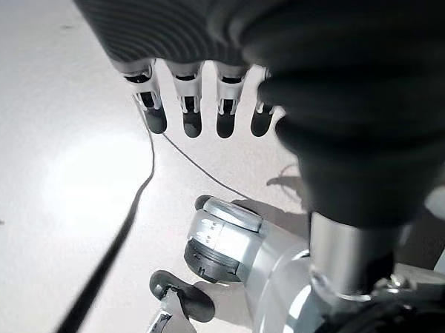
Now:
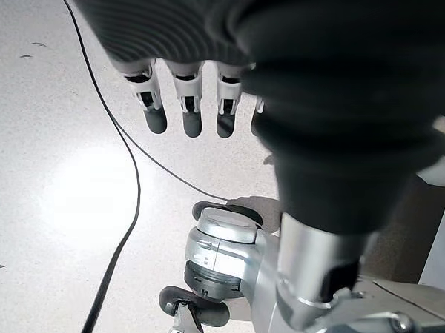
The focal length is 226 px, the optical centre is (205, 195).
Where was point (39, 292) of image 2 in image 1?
[35, 257]
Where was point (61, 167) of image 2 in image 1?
[77, 140]
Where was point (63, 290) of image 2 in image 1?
[58, 259]
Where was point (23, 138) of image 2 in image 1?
[46, 107]
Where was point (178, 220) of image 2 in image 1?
[180, 209]
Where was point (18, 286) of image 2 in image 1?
[15, 248]
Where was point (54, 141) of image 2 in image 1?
[75, 114]
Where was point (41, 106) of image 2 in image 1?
[69, 80]
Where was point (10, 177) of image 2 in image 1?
[28, 142]
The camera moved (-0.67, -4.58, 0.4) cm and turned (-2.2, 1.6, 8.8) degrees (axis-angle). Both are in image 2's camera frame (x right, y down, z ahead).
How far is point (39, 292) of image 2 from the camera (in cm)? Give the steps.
Same point in image 1: (35, 257)
Lens distortion: small
With the camera's turn undone = (35, 257) rotated by (2.2, -1.6, -8.8) degrees = (38, 275)
Shift in y = 275 - 292 = -17 px
Pixels from centre = 275 - 195 = 80 px
Depth = (focal length × move down - pixels from centre × move ahead) / shift = (226 × (-4.58) - 80 × 0.4) / (-17) = (-1035.08 - 32) / (-17) = -1067.08 / (-17) = 62.8 cm
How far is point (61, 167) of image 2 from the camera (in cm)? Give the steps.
Same point in image 1: (77, 140)
Lens distortion: small
With the camera's turn undone = (77, 140) rotated by (2.2, -1.6, -8.8) degrees = (60, 151)
Shift in y = 151 - 167 = -16 px
Pixels from centre = 151 - 195 = -44 px
Depth = (focal length × move down - pixels from centre × move ahead) / shift = (226 × (-4.58) - (-44) × 0.4) / (-16) = (-1035.08 - (-17.6)) / (-16) = -1017.48 / (-16) = 63.6 cm
